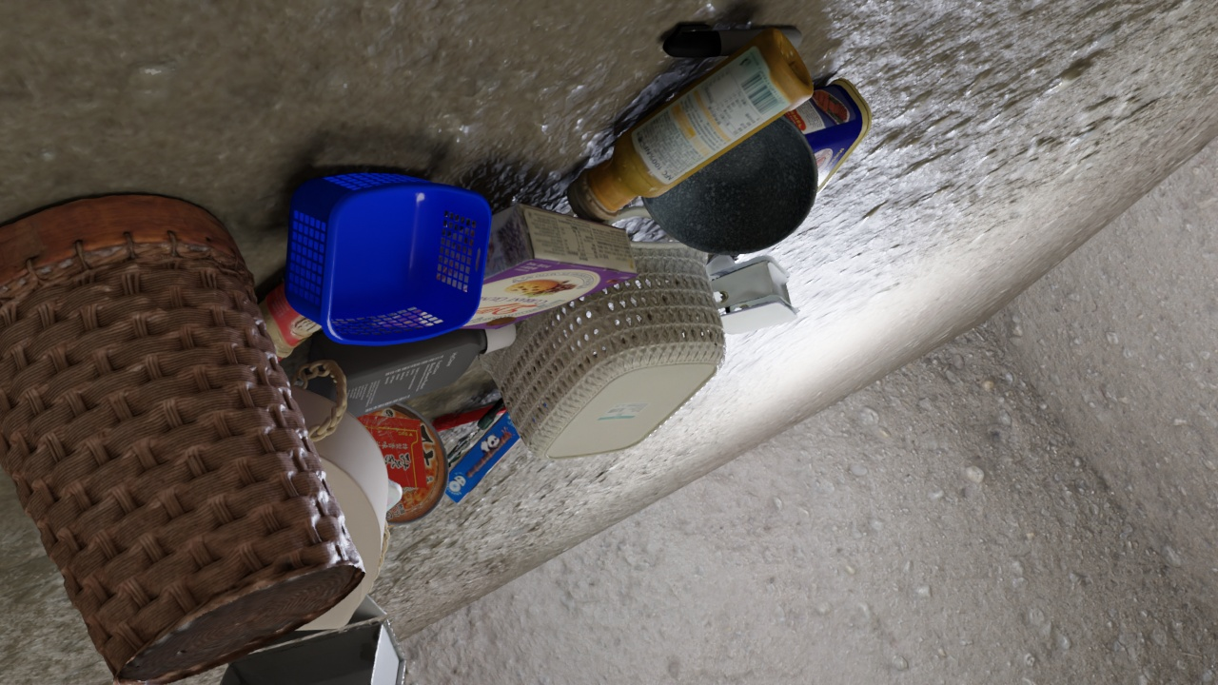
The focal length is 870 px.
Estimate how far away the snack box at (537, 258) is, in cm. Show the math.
Edge pixels: (458, 326), (635, 263)
True size ≈ 13.8 cm
Apparent size = sqrt((635 - 458)^2 + (326 - 263)^2) = 188 px
Distance from the camera = focal length * true size / apparent size = 870 * 13.8 / 188 = 63.9 cm
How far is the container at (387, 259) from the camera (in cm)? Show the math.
Edge pixels: (287, 259), (486, 259)
True size ≈ 11.9 cm
Apparent size = 486 - 287 = 199 px
Distance from the camera = focal length * true size / apparent size = 870 * 11.9 / 199 = 52.0 cm
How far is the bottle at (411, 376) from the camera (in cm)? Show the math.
Edge pixels: (308, 350), (512, 342)
True size ≈ 17.0 cm
Apparent size = sqrt((512 - 308)^2 + (350 - 342)^2) = 204 px
Distance from the camera = focal length * true size / apparent size = 870 * 17.0 / 204 = 72.5 cm
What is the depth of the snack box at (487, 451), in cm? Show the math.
Edge pixels: (511, 420), (444, 493)
True size ≈ 11.3 cm
Apparent size = sqrt((511 - 444)^2 + (493 - 420)^2) = 99 px
Distance from the camera = focal length * true size / apparent size = 870 * 11.3 / 99 = 99.3 cm
